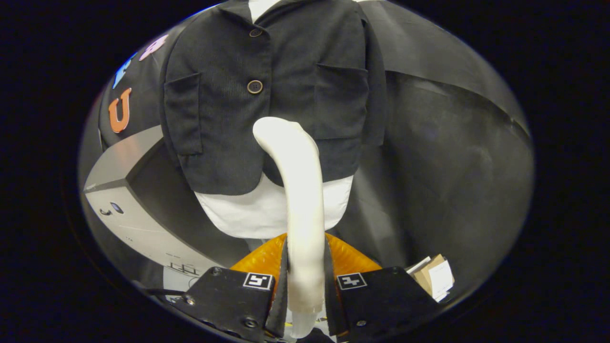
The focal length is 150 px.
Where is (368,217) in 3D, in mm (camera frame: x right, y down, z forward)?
(347, 289, 820)

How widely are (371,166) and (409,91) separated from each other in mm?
436

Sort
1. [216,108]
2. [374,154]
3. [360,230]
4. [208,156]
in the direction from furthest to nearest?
[360,230]
[374,154]
[208,156]
[216,108]

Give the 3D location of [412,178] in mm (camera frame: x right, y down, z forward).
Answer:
(402, 20, 497)

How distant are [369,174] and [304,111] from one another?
60.5cm

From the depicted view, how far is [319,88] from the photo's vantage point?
0.620 ft

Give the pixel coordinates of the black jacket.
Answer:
(267, 95)

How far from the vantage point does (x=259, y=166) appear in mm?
226

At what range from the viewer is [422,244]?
48.4cm

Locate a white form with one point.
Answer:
[259,214]

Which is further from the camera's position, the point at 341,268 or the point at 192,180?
the point at 192,180

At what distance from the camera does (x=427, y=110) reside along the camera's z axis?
0.335 metres

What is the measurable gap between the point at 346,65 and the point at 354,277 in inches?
10.97

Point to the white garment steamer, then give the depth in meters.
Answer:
[298, 200], 0.120 meters

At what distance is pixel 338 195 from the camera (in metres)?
0.301

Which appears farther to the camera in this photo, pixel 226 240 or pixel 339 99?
pixel 226 240

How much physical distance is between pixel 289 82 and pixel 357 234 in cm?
107.6

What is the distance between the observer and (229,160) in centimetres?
21.1

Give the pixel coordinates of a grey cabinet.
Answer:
(138, 209)

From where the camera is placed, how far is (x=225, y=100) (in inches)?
6.54

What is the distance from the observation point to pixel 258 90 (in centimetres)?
17.0
